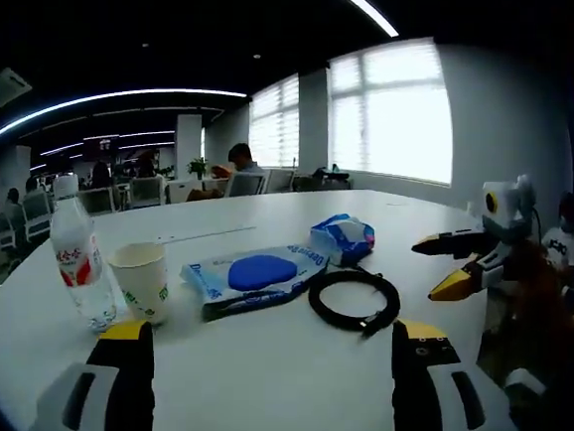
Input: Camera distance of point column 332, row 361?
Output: Approximately 16.2cm.
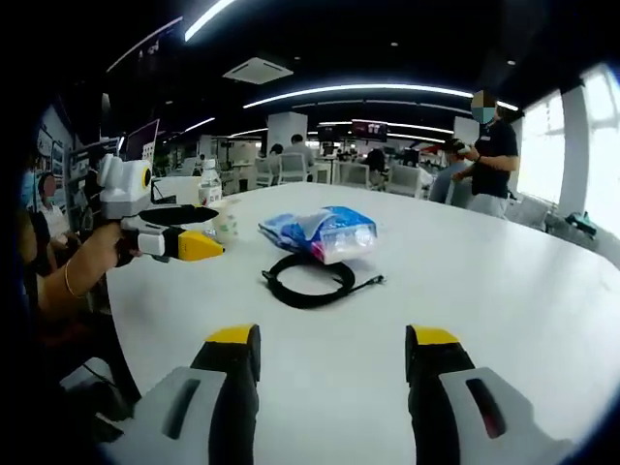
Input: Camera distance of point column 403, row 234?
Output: Approximately 50.4cm.
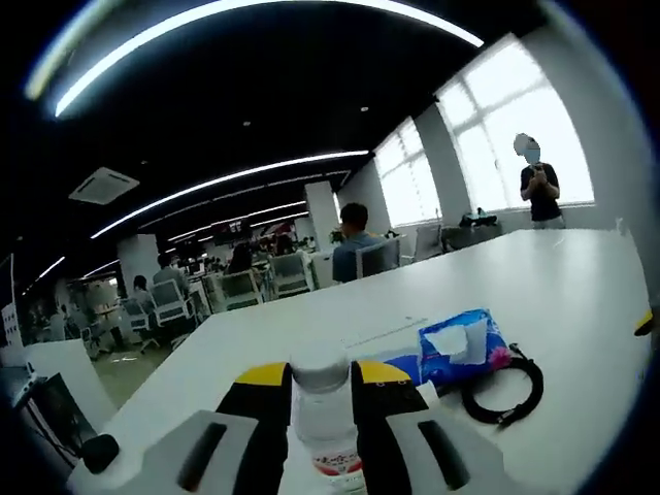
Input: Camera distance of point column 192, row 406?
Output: Approximately 28.7cm.
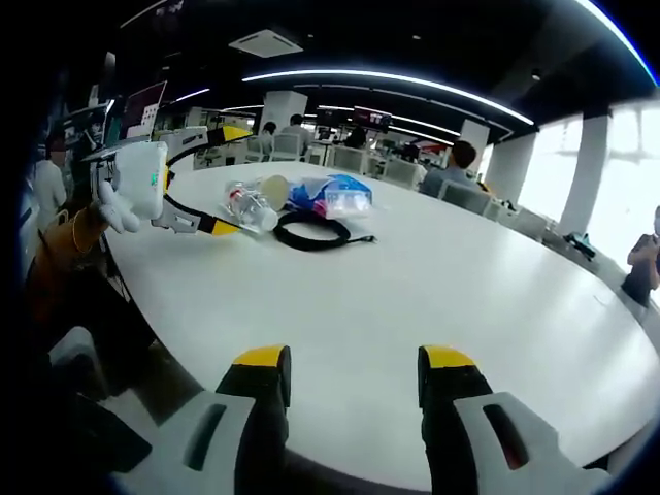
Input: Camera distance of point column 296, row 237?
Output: Approximately 31.1cm.
